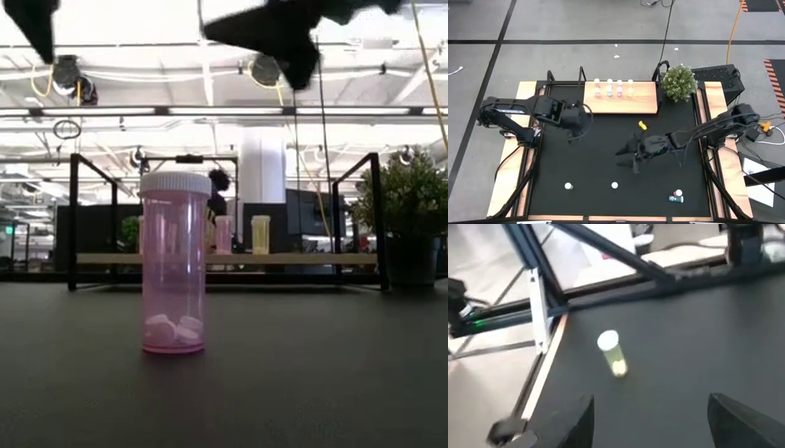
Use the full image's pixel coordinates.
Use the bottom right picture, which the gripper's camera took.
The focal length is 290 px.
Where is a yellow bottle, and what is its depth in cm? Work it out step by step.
Position in the image: (612, 353)
Edge pixels: (605, 331), (618, 377)
Apparent span = √((618 − 605)² + (377 − 331)²) = 48 px
True span ≈ 6.7 cm
Distance from the camera = focal length × true span / apparent span = 290 × 6.7 / 48 = 40.5 cm
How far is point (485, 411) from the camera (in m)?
1.751
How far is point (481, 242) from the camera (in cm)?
422.2
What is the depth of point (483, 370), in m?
2.086
